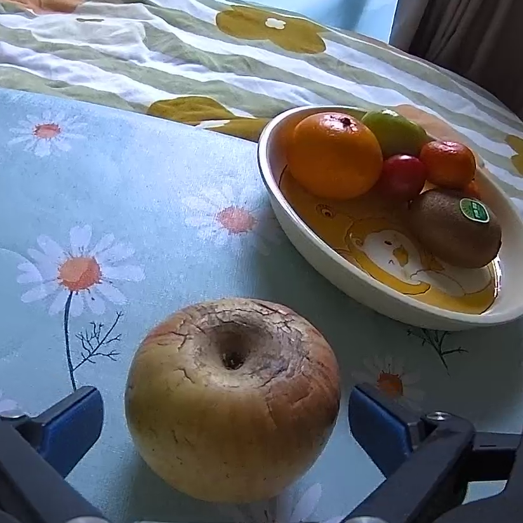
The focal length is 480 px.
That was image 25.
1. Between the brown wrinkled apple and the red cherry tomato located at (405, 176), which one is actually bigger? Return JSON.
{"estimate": "brown wrinkled apple"}
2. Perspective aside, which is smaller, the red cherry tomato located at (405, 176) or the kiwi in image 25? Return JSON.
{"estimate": "red cherry tomato"}
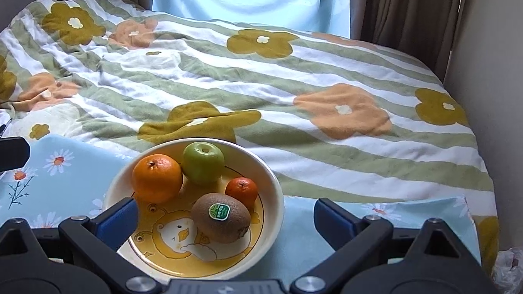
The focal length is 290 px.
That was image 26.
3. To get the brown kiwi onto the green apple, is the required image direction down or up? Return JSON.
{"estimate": "up"}
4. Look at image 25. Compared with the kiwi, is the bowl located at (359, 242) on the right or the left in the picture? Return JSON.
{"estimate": "left"}
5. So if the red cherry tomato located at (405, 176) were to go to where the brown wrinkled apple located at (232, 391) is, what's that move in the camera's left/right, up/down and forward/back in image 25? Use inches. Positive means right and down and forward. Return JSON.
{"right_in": -4.4, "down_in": 3.8, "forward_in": -6.0}
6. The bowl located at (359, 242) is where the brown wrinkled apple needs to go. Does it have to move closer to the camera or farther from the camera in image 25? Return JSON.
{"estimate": "farther"}
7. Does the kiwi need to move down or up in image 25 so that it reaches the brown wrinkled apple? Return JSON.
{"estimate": "down"}
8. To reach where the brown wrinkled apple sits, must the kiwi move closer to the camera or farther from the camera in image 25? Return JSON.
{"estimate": "closer"}
